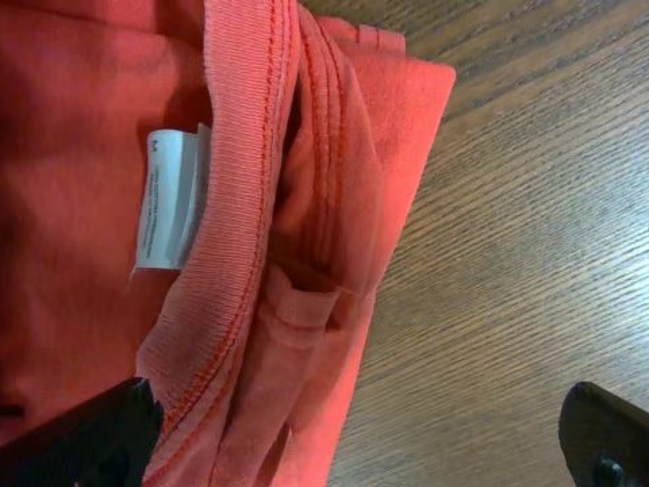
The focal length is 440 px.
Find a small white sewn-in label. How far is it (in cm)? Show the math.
Position in the image: (177, 149)
Opposite edges: (166, 268), (180, 131)
Size in the image = sqrt((180 - 166)^2 + (268 - 131)^2) = 138 px
Physical size ≈ 3.3 cm
Distance from the camera = focal length * physical size / size in the image = 440 * 3.3 / 138 = 10.5 cm
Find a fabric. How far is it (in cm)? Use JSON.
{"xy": [62, 76], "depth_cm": 10.9}
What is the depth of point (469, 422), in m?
0.18
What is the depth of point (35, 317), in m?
0.12
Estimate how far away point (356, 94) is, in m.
0.11
